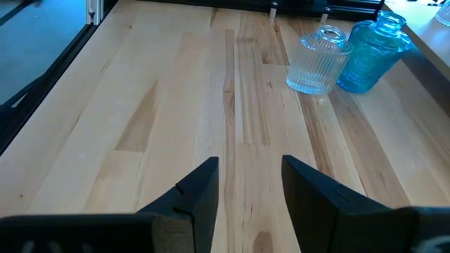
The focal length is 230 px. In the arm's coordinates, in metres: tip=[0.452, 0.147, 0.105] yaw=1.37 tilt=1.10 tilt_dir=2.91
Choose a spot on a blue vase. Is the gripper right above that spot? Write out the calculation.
Blue vase: pixel (380, 42)
Spot straight below the gripper: (232, 236)
Offset right in the picture ≈ 0.174 m
Offset up in the picture ≈ 0.202 m
Picture right, in the arm's axes = (cos(yaw), sin(yaw)) = (cos(1.37), sin(1.37)) = (0.199, 0.980)
Picture up, in the arm's axes = (-sin(yaw), cos(yaw)) = (-0.980, 0.199)
Move = offset right * picture right + offset up * picture up = 0.174 * (0.199, 0.980) + 0.202 * (-0.980, 0.199) = (-0.163, 0.211) m
Goal = tip + move = (0.452, 0.147) + (-0.163, 0.211) = (0.289, 0.358) m
Distance to move = sqrt((-0.163)^2 + 0.211^2) = 0.267 m
Lined up (within 0.02 m)? 0.267 >= 0.02, so no
